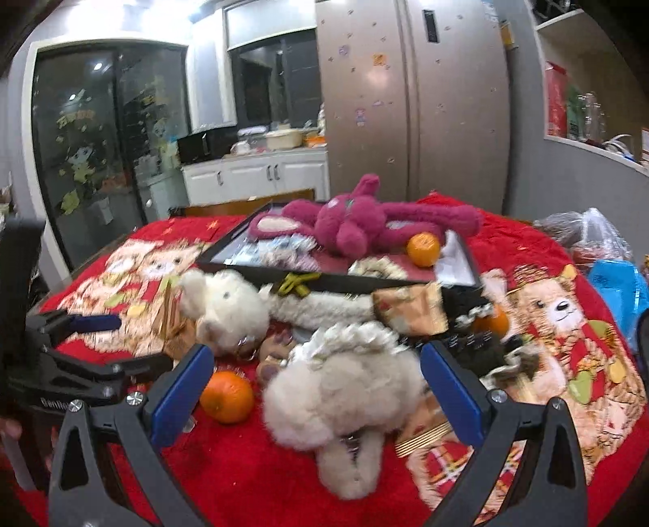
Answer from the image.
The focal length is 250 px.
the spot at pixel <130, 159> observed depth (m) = 1.347
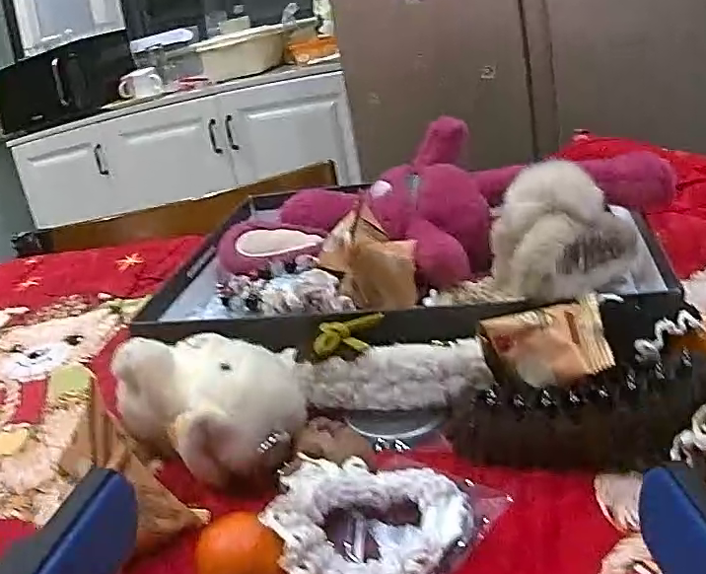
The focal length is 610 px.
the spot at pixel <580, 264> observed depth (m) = 0.316
